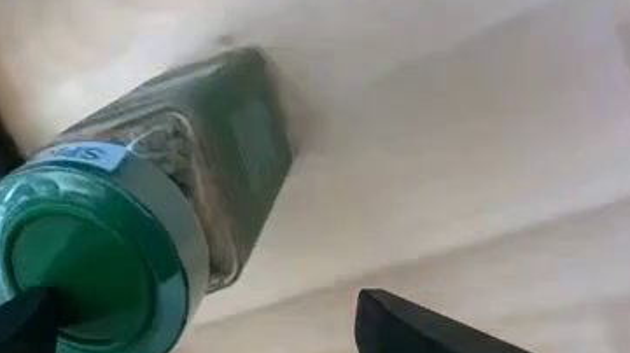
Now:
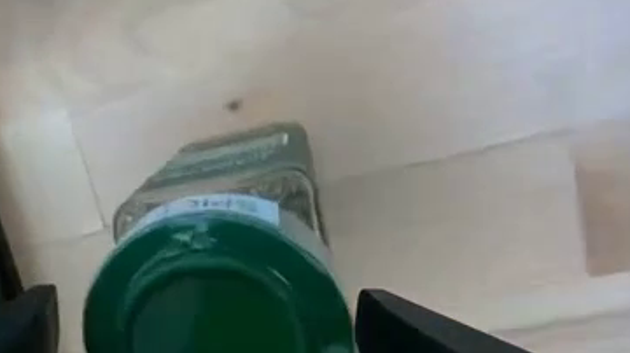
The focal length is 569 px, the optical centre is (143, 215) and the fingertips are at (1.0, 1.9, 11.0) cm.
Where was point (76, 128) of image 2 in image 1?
[86, 94]
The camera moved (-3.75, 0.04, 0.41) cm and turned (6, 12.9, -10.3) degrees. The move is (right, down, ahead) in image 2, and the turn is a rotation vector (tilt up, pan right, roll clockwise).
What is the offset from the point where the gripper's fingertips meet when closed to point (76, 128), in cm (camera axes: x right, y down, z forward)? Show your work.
In image 1: (86, 94)
Lens distortion: small
With the camera's turn undone = (86, 94) rotated by (-6, -12.9, 10.3) degrees = (-27, 131)
Parallax in x = -27 - 76 = -103 px
Pixels from centre = -27 - 143 = -170 px
Depth = (focal length · move right - pixels from centre · move ahead) / parallax = (569 · (-3.75) - (-170) · 0.41) / (-103) = (-2133.75 - (-69.7)) / (-103) = -2064.05 / (-103) = 20.0 cm
Right of the camera = (x - centre x) · depth / focal length = (76 - 143) · 20.0 / 569 = -2.4 cm
Down from the camera = (y - centre y) · depth / focal length = (128 - 215) · 20.0 / 569 = -3.1 cm
Offset = (right, down, depth) - fingertips = (-2.4, -3.1, 20.0) - (1.0, 1.9, 11.0) = (-3.4, -5.0, 9.0) cm
If I closed now, would that point be between the fingertips? no
